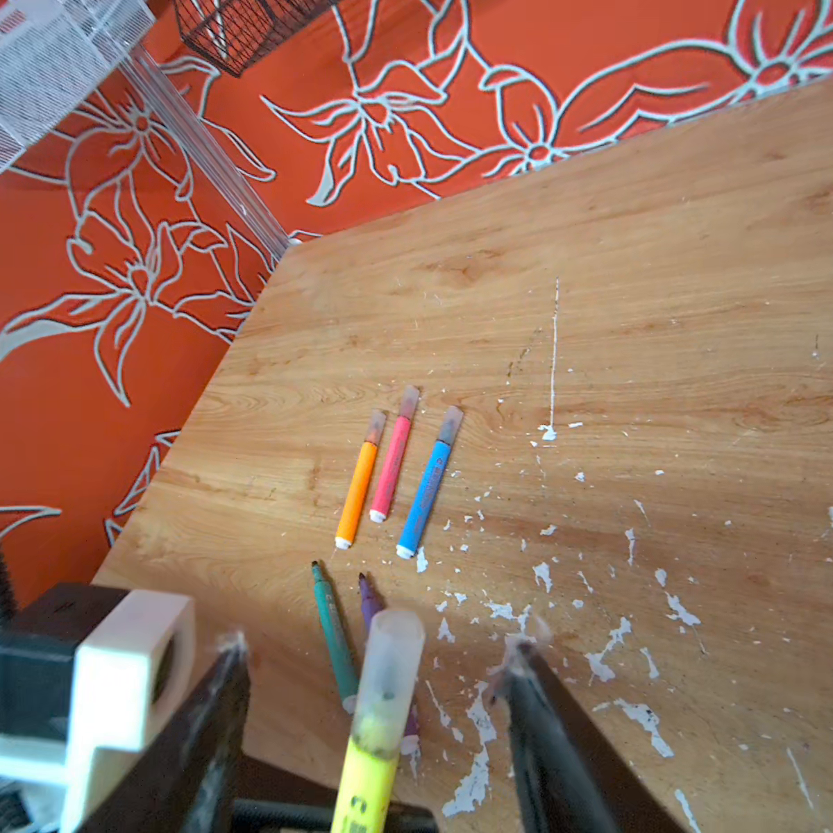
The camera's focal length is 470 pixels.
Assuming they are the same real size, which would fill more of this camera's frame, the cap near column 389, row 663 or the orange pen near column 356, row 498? The cap.
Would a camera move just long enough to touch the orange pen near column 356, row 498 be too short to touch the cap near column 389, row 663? No.
